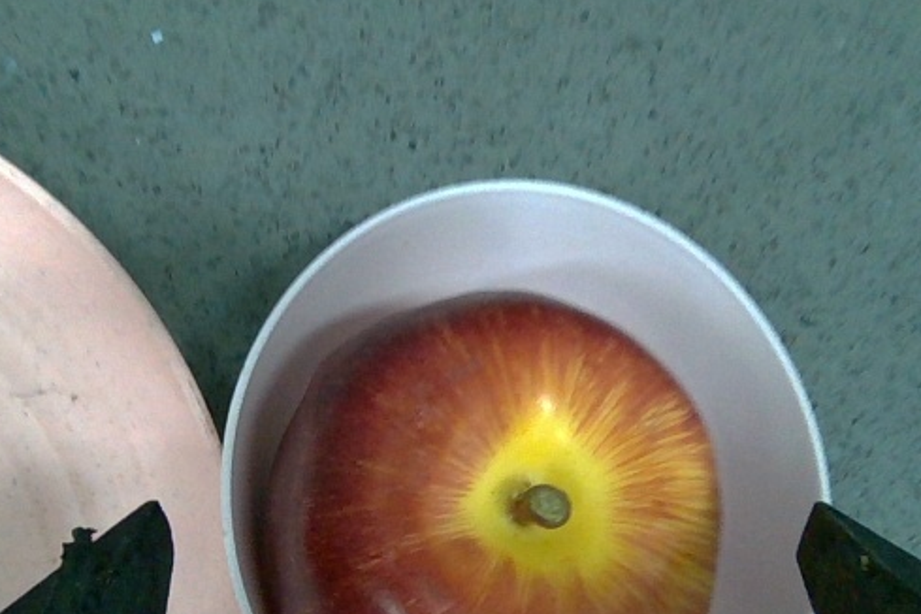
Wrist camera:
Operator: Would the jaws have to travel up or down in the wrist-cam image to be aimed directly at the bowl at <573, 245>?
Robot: Up
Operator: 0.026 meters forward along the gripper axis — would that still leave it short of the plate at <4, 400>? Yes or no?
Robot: Yes
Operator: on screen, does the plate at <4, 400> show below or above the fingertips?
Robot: Above
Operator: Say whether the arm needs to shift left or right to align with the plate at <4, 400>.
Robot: Left
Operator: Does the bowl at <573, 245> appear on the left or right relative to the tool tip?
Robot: Right
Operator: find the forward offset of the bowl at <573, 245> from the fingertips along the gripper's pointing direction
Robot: About 0.062 meters
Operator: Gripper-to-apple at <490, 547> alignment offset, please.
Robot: 0.001 meters to the right; 0.004 meters down
